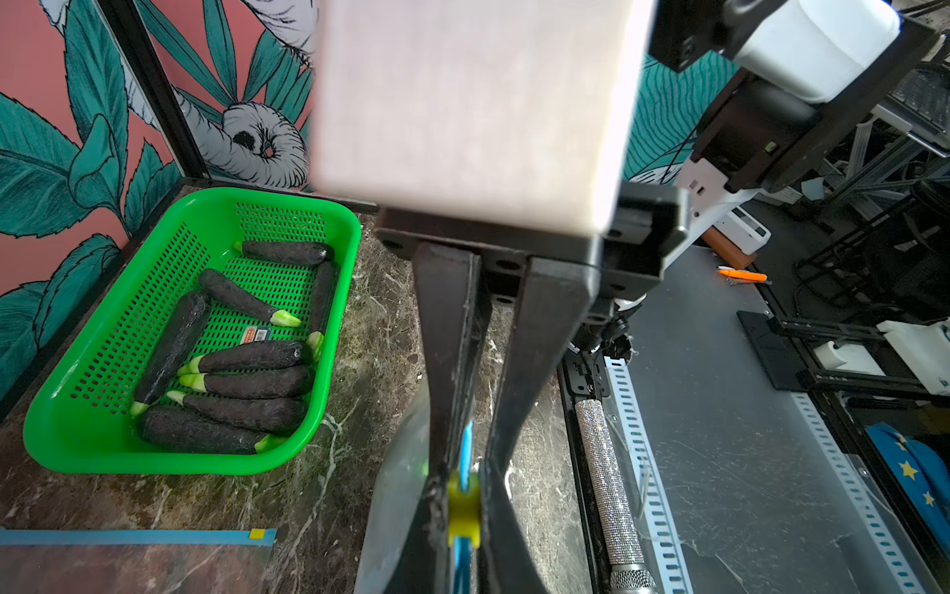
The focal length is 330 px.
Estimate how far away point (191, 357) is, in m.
0.463
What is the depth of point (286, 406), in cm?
41.1
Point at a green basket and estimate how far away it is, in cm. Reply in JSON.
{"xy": [80, 436], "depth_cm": 34.7}
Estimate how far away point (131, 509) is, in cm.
36.5
